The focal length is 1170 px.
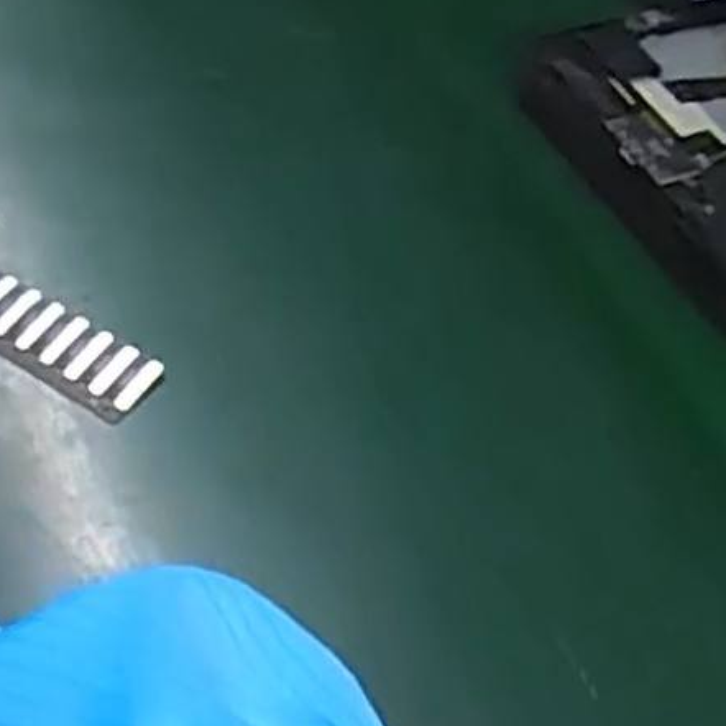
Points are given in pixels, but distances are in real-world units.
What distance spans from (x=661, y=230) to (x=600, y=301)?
0.125ft

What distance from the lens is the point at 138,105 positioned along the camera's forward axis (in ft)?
1.458

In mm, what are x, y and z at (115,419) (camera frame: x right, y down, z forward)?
(-75, 17, 359)

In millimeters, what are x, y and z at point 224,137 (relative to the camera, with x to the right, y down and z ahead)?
(-51, -84, 436)

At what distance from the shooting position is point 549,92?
44.8 centimetres

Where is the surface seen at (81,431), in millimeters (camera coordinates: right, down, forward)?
(-85, 21, 357)

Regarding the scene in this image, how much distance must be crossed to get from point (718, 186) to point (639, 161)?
0.030 m

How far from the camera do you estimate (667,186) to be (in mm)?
420

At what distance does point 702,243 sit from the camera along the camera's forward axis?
0.407 m

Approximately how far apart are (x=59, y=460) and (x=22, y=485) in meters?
0.013

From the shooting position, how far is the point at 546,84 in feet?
1.483

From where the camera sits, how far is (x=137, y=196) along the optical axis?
41.7 cm

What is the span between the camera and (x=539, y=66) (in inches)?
18.08

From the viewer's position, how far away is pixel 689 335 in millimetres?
397

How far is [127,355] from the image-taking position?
36.7cm
